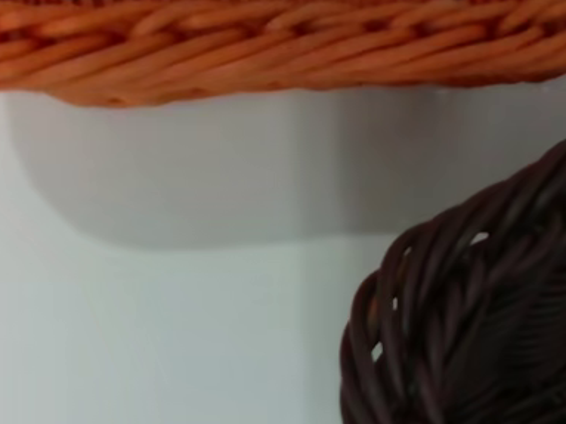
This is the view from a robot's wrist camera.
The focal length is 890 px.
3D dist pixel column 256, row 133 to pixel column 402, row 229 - 50 mm
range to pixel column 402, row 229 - 258 mm
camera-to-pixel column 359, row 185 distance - 259 mm
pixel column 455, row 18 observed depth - 174 mm
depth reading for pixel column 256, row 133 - 258 mm
